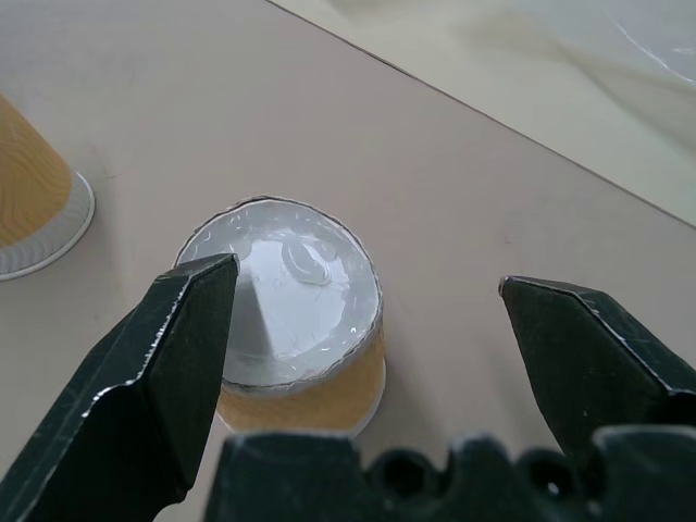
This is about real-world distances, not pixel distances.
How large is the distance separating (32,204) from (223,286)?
146mm

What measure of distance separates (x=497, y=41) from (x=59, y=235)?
324 millimetres

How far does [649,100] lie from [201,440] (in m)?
0.36

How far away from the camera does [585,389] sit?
0.234ft

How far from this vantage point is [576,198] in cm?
25.0

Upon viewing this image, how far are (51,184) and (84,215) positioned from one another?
25mm

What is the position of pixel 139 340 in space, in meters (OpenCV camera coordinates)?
(-0.029, 0.011, 0.061)

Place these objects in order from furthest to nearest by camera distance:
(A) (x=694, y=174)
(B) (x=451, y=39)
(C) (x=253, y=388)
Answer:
(B) (x=451, y=39) → (A) (x=694, y=174) → (C) (x=253, y=388)

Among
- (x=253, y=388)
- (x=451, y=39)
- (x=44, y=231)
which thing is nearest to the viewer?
(x=253, y=388)

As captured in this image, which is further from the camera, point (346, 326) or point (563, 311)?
point (346, 326)

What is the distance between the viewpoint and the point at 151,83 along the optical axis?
0.950 ft

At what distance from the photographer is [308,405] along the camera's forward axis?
0.354 feet

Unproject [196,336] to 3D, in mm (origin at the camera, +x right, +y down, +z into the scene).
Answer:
(-24, 13, 71)

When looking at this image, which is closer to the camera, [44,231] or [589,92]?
[44,231]

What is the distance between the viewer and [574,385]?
0.07m

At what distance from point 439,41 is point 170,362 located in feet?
1.14

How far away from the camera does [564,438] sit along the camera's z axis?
0.08m

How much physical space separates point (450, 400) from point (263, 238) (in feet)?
0.33

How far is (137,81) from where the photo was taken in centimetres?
29.0

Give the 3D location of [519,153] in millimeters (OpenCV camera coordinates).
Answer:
(112, -67, 270)

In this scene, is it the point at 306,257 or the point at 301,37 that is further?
the point at 301,37

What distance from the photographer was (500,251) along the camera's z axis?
0.727 ft

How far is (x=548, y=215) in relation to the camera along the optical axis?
240 mm
